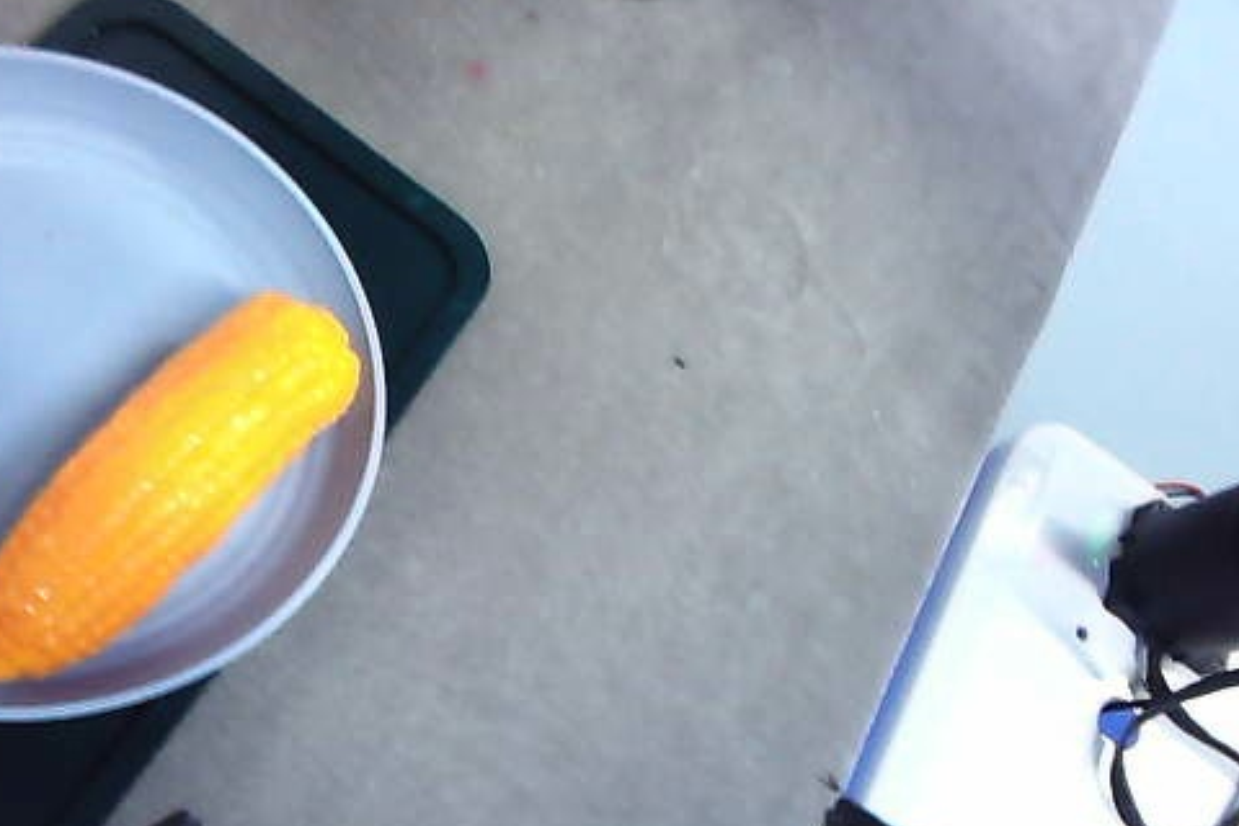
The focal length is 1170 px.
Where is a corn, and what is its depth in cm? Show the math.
Location: (169, 478)
Endpoints: (94, 433), (212, 549)
Size in the image = sqrt((212 - 94)^2 + (549 - 433)^2) = 165 px
Actual size ≈ 4.4 cm
Distance from the camera = focal length * actual size / size in the image = 1170 * 4.4 / 165 = 31.2 cm
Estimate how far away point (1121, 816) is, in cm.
45.1
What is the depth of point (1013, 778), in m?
0.441
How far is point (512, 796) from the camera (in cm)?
37.9
